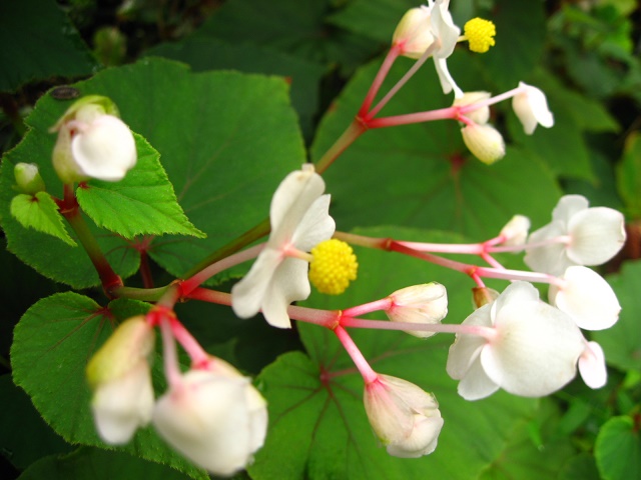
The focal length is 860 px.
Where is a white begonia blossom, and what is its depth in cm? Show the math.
Position in the image: (285, 234)
Edge pixels: (251, 316), (311, 166)
Size in the image = sqrt((311 - 251)^2 + (316 - 166)^2) = 162 px
Real size: about 2.1 cm
Distance = focal length * real size / size in the image = 860 * 2.1 / 162 = 11.1 cm
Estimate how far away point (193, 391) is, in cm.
9.8
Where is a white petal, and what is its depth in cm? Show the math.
Position in the image: (532, 349)
Edge pixels: (492, 379), (572, 320)
Size in the image = sqrt((572 - 492)^2 + (379 - 320)^2) = 99 px
Real size: about 1.4 cm
Distance = focal length * real size / size in the image = 860 * 1.4 / 99 = 12.2 cm
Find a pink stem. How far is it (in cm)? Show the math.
Position in the image: (380, 79)
Edge pixels: (360, 116), (398, 45)
Size in the image = sqrt((398 - 360)^2 + (116 - 45)^2) = 81 px
Real size: about 1.4 cm
Distance = focal length * real size / size in the image = 860 * 1.4 / 81 = 14.9 cm
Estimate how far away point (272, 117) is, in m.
0.188
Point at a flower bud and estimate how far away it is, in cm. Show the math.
Position in the image: (122, 381)
Edge pixels: (113, 443), (132, 317)
Size in the image = sqrt((132 - 113)^2 + (443 - 317)^2) = 127 px
Real size: about 1.5 cm
Distance = focal length * real size / size in the image = 860 * 1.5 / 127 = 10.2 cm
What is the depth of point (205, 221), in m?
0.173
